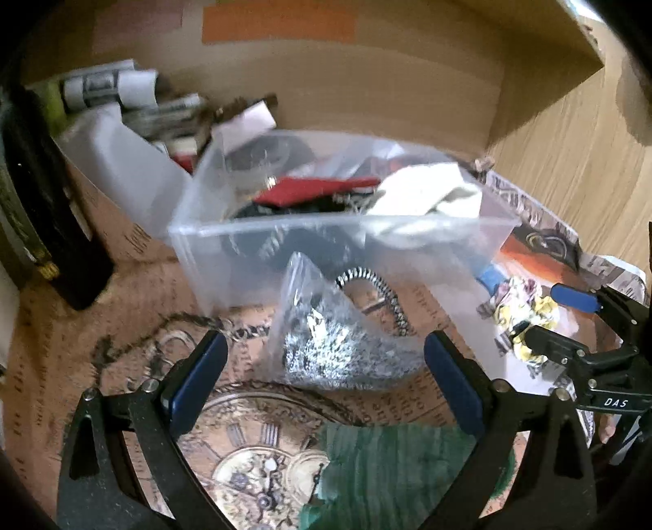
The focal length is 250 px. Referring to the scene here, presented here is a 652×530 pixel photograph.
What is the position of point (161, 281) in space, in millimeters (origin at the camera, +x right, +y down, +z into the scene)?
(-138, 15, 178)

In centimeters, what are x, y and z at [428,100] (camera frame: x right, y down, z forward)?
(17.0, -27.3, 32.9)

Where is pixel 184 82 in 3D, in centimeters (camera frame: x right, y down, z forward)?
(-18.9, -24.1, 22.9)

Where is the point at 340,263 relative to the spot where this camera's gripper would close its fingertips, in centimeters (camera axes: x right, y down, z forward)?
(0.9, -3.4, 2.6)

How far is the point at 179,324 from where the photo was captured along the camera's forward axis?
15.5 centimetres

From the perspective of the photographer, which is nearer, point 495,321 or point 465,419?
point 465,419

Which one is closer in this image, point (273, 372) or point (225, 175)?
point (273, 372)

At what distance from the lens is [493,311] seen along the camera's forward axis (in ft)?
0.605

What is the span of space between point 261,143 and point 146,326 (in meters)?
0.208

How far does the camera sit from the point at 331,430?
113 mm

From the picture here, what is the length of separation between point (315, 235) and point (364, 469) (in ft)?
0.405

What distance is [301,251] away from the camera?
0.455ft

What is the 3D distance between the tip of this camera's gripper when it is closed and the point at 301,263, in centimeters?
3.7

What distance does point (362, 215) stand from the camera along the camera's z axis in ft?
0.431

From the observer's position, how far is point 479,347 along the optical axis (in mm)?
157

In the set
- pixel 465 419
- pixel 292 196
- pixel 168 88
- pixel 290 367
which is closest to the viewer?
pixel 465 419

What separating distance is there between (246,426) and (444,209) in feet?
0.640

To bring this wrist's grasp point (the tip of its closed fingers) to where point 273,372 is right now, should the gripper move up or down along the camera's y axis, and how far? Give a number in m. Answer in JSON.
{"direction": "down", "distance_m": 0.028}

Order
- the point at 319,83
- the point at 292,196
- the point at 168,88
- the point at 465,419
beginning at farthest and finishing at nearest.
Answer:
1. the point at 319,83
2. the point at 168,88
3. the point at 292,196
4. the point at 465,419

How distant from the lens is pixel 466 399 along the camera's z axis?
0.216 feet

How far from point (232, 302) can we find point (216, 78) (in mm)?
294

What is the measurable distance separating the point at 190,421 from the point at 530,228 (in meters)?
0.479

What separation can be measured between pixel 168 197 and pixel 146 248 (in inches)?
2.58

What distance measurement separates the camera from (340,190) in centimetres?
15.1

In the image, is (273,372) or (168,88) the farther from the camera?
(168,88)

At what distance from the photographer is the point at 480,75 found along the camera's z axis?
29.4 cm

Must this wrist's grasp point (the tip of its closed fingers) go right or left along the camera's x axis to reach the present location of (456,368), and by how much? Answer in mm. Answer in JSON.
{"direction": "right", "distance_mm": 48}
